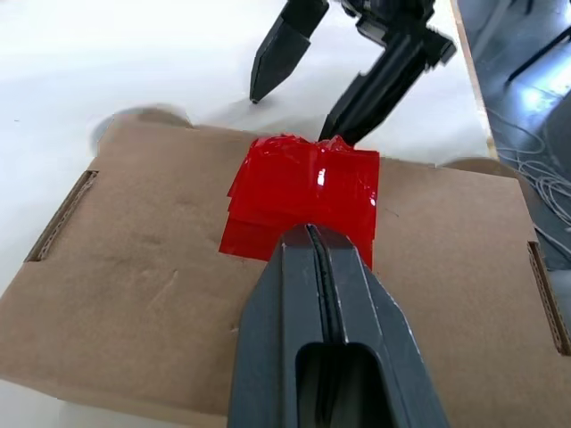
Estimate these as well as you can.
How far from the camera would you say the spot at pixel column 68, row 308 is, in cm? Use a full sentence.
The distance from the camera to the spot at pixel column 68, row 308 is 9.3 cm.
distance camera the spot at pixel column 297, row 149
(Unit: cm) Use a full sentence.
The camera is separated from the spot at pixel column 297, row 149 by 11.8 cm.
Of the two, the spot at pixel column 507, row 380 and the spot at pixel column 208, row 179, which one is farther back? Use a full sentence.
For the spot at pixel column 507, row 380 versus the spot at pixel column 208, row 179, the deeper object is the spot at pixel column 208, row 179.
